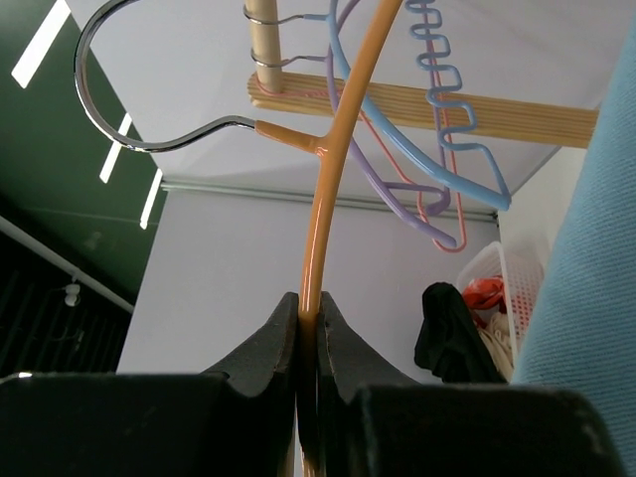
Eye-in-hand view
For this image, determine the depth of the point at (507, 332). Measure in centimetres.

74.4 cm

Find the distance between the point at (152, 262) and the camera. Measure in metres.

1.021 m

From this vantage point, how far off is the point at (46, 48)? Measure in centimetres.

125.7 cm

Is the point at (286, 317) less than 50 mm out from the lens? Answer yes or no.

no

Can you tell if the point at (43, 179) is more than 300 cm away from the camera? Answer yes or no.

no

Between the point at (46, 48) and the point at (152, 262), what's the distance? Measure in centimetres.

85.6 cm

